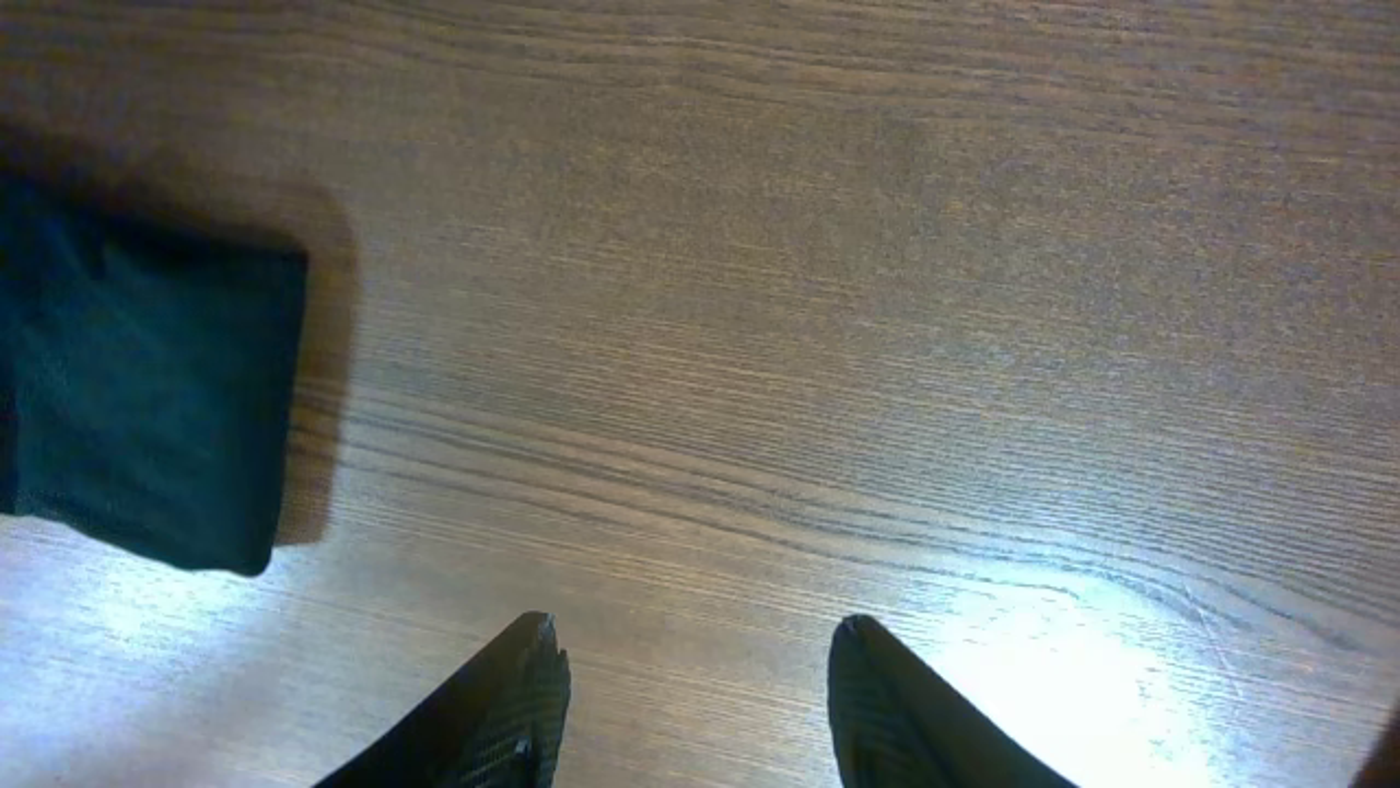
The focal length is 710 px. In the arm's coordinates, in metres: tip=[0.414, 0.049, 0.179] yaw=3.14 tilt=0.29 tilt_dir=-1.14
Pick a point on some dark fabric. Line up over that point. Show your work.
Dark fabric: at (147, 309)
Going straight down, the gripper lands at: (756, 402)
Error right in the image ≈ -0.250 m
Error up in the image ≈ 0.035 m
Image right, in the arm's axes = (cos(yaw), sin(yaw)) = (cos(3.14), sin(3.14)) = (-1.000, 0.002)
Image up, in the arm's axes = (-sin(yaw), cos(yaw)) = (-0.002, -1.000)
Move = error right * image right + error up * image up = -0.250 * (-1.000, 0.002) + 0.035 * (-0.002, -1.000) = (0.250, -0.036) m
Goal = tip + move = (0.414, 0.049) + (0.250, -0.036) = (0.664, 0.013) m
Distance to move = sqrt(0.250^2 + (-0.036)^2) = 0.253 m
Lined up before the move (within 0.02 m)? 0.253 >= 0.02, so no
